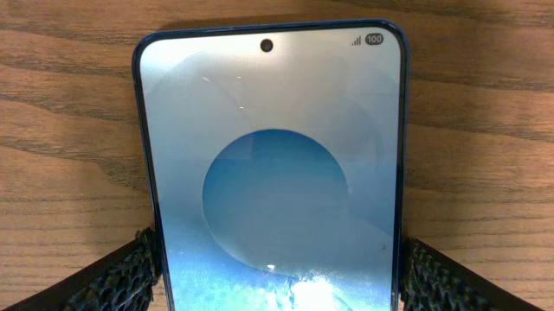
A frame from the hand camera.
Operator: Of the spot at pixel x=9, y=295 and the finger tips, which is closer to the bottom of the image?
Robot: The spot at pixel x=9, y=295.
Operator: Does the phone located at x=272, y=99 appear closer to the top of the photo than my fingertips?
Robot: Yes.
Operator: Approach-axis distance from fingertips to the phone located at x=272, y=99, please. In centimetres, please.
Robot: Approximately 0.7 centimetres.
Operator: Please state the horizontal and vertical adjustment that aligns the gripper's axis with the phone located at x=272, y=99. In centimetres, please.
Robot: Left by 0.1 centimetres, up by 5.1 centimetres.
